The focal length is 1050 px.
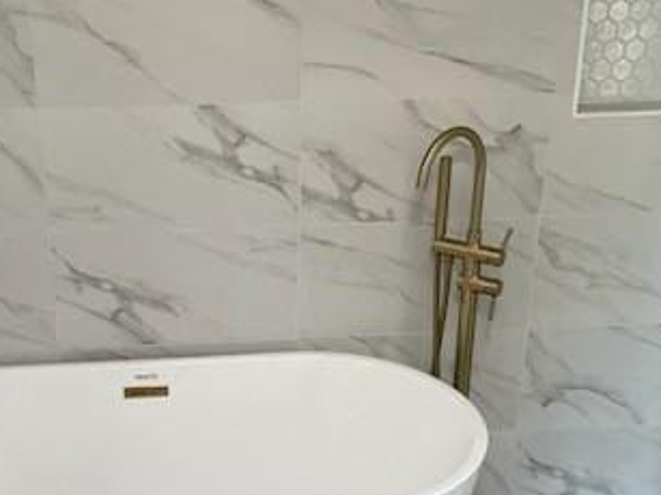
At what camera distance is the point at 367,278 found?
2.56 meters

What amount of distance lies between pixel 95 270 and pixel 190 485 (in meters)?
0.57

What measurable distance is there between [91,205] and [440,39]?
870 mm

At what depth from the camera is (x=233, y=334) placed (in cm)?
255

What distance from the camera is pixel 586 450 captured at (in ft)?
9.15

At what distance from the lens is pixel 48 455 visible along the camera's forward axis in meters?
2.44

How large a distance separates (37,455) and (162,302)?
18.6 inches

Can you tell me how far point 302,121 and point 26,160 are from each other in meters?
0.63

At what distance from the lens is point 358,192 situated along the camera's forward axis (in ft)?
8.18

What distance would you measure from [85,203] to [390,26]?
79 cm

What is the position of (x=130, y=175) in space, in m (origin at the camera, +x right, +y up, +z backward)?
(-0.46, 0.16, -2.39)

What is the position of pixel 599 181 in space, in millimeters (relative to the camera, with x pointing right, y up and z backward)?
(635, 152, -2577)

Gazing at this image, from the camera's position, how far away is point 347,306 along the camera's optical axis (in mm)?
2573

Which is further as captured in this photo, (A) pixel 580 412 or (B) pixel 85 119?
(A) pixel 580 412

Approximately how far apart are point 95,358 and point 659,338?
4.67 ft

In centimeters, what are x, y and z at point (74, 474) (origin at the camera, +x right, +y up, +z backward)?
(-62, -55, -245)

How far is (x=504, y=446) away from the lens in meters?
2.74

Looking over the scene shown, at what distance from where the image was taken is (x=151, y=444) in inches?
97.2

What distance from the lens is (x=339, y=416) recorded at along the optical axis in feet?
8.18
